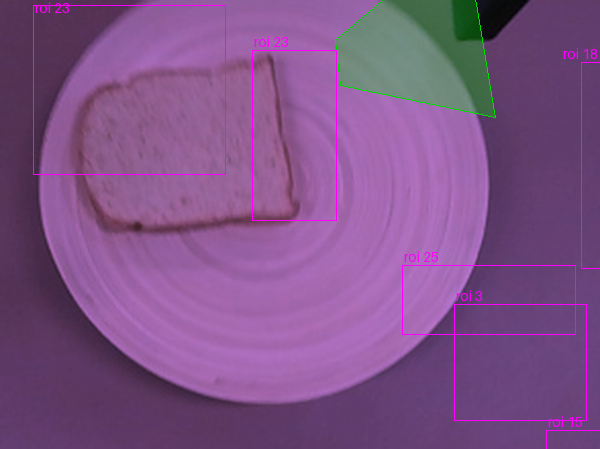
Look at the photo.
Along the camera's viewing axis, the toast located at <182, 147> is 550 mm out.
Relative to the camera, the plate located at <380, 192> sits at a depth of 580 mm.
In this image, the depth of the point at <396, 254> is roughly 569 mm.
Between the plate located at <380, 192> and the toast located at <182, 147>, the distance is 144 mm.
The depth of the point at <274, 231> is 573 mm.
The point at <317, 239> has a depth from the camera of 572 mm.
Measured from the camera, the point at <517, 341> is 578 mm away.
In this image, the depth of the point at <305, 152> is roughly 588 mm.
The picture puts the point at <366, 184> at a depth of 582 mm.
